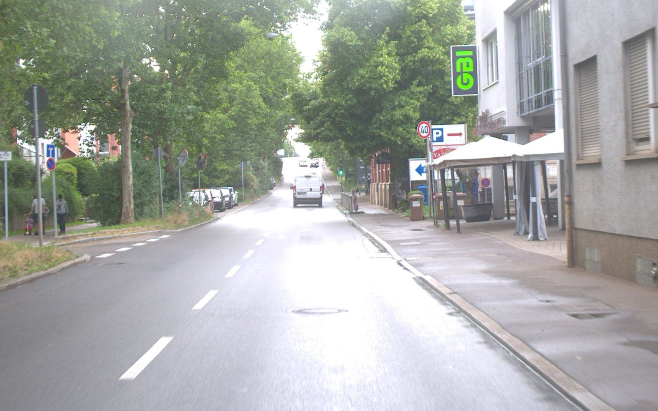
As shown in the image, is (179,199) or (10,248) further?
(179,199)

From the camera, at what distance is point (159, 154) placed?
5069 cm

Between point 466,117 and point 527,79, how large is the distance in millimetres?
21425

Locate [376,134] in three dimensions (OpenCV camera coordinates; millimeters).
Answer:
(2375, -3494, 62485)

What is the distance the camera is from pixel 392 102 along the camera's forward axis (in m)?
61.5

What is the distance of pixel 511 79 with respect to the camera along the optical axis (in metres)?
40.3

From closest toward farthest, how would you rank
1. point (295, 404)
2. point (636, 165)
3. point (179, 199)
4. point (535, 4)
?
point (295, 404) < point (636, 165) < point (535, 4) < point (179, 199)

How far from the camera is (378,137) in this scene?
6222 cm

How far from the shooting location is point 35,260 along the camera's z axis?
75.7ft

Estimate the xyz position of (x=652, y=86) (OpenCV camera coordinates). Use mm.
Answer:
(4268, -1559, 16595)

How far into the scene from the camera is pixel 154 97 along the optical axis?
5150 cm

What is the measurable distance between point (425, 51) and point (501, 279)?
43692mm

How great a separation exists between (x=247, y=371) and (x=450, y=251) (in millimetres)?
17303

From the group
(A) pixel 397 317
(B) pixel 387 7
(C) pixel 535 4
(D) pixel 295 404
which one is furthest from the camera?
(B) pixel 387 7

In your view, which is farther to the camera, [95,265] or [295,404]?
[95,265]

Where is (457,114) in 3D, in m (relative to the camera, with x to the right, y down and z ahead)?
(6.25, -4.39, 61.16)

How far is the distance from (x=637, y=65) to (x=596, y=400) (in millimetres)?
9427

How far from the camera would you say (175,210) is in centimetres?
4790

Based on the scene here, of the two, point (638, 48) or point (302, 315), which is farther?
point (638, 48)

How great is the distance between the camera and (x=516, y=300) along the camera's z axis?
15.5 meters

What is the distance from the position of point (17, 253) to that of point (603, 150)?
10.3 m

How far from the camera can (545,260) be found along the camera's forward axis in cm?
2304

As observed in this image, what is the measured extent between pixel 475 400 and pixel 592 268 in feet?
38.0
